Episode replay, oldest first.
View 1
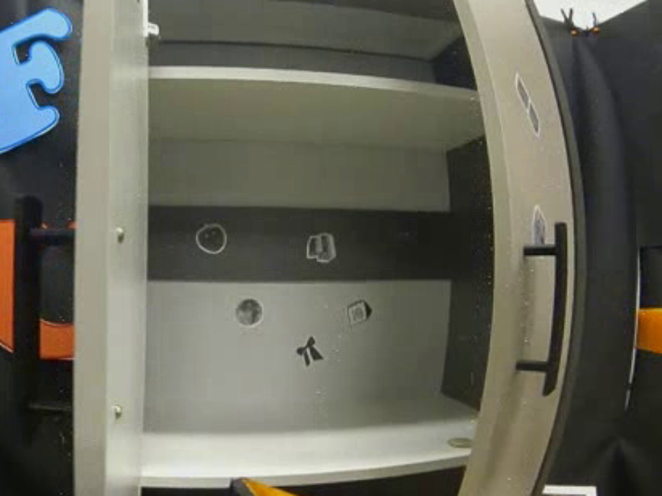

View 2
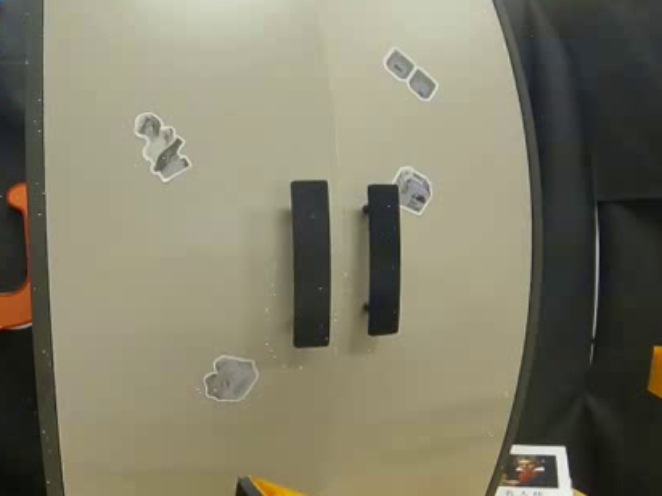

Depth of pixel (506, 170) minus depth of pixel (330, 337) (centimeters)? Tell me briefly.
Pixel (506, 170) is 7.3 cm farther back.

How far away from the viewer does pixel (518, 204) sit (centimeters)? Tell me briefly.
52.4 cm from the camera.

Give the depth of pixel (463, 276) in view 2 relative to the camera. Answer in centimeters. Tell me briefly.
50.2 cm, roughly.

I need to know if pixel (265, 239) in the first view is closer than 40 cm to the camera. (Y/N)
N.

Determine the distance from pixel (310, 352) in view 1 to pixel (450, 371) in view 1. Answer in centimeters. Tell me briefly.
Approximately 23.7 cm.

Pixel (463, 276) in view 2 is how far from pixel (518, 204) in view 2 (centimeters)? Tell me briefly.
11.0 cm or so.

